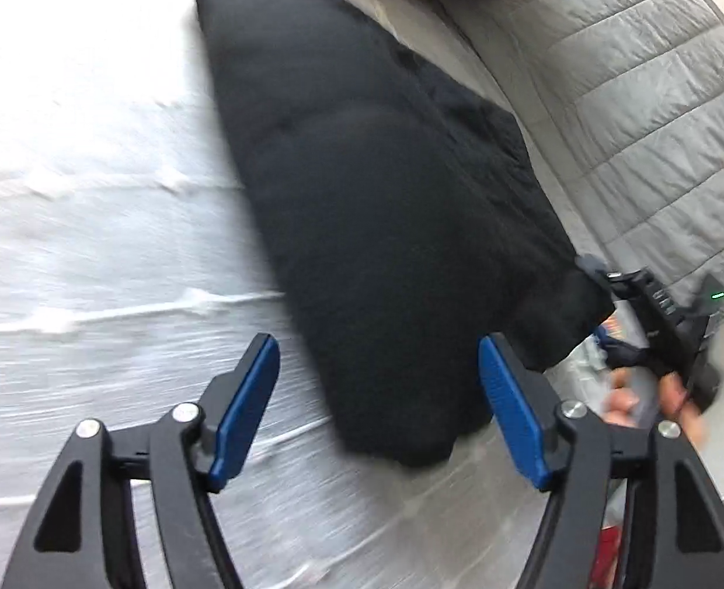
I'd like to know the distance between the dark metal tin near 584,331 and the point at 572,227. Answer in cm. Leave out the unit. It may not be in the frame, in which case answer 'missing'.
missing

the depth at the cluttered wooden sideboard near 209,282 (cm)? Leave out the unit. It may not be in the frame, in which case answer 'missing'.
missing

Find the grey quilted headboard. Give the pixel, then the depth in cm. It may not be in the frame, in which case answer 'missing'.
655,85, 45.9 centimeters

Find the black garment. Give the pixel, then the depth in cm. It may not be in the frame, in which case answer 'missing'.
386,208, 14.4 centimeters

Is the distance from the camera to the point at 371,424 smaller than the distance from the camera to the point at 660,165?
Yes

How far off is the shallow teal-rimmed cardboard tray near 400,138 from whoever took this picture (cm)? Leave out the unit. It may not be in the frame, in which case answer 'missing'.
missing

